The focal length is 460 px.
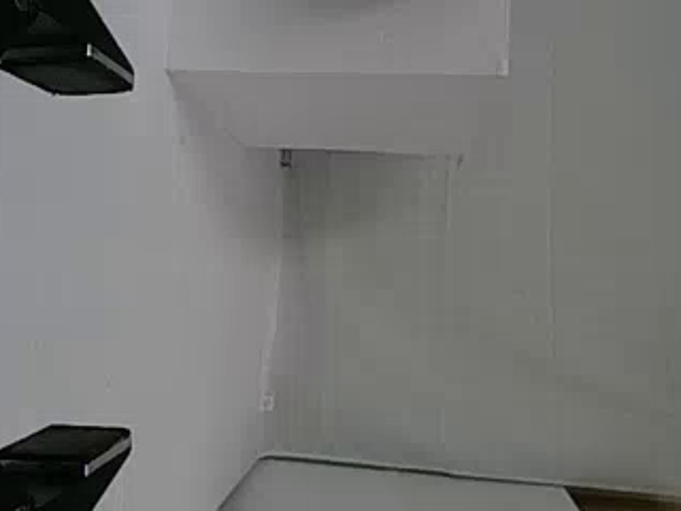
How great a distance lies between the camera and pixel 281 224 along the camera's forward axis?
3.531 feet

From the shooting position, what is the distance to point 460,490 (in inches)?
36.32

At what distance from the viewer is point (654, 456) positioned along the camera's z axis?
94.1 cm

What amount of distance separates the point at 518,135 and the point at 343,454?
82.2cm

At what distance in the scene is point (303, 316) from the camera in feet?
3.440

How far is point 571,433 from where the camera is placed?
96.2 cm

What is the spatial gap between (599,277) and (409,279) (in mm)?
416

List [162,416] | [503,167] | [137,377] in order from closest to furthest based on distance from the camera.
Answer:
[137,377] → [162,416] → [503,167]

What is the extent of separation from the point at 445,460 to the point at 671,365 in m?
0.528

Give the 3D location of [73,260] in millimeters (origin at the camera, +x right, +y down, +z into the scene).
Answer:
(-236, 5, 410)

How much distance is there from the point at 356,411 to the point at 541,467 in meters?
0.413

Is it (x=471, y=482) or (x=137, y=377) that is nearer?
(x=137, y=377)

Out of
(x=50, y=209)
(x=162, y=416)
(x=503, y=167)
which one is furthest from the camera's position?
(x=503, y=167)

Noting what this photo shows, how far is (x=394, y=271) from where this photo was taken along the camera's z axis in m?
1.037

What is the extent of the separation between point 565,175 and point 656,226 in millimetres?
228

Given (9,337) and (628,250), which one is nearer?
(9,337)

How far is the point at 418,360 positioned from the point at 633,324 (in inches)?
18.64

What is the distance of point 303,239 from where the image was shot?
42.01 inches

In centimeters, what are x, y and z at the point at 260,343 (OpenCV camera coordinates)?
(-16.8, 18.7, 97.4)

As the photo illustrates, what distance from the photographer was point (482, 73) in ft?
1.641

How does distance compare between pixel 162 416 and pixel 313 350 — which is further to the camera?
pixel 313 350

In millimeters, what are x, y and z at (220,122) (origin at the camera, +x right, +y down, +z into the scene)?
(-184, -204, 709)

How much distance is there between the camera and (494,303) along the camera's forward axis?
3.304 feet
